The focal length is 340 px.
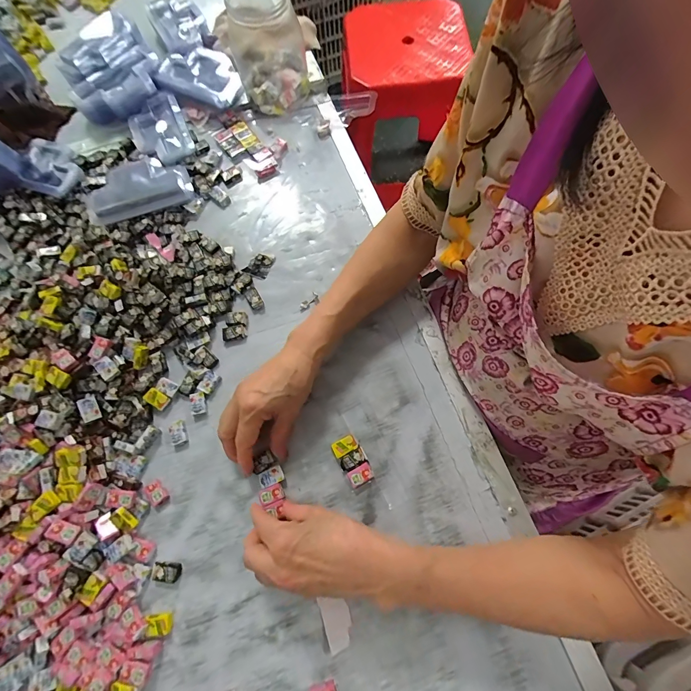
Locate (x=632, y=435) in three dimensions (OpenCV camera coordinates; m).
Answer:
(0.204, 0.064, 0.245)

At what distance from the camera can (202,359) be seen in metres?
0.42

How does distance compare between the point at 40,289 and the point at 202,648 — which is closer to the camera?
the point at 202,648

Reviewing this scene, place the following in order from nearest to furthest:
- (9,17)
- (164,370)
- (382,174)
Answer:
(164,370) → (9,17) → (382,174)

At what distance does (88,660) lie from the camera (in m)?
0.33

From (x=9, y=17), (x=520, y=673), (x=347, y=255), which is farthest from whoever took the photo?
(x=9, y=17)

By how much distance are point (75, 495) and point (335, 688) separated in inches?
12.44

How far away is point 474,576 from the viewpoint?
270 millimetres

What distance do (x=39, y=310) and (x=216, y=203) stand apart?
260 mm

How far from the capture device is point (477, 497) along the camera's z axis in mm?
368

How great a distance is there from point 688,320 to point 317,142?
0.51 m

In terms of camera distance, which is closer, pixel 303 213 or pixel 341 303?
pixel 341 303

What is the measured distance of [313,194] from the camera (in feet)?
1.61

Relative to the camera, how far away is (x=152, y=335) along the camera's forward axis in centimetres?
43.5

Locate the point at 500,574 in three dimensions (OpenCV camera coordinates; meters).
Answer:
(0.122, 0.180, 0.271)

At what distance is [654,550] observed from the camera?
0.23m

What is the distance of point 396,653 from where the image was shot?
0.33 meters

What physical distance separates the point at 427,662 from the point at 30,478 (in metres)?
0.43

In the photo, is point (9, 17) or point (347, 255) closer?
point (347, 255)

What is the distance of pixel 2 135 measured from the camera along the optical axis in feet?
1.71

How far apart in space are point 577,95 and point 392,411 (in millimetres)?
308

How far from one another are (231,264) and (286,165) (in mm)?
181

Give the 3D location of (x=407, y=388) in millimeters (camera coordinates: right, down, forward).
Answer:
(74, 51, 408)
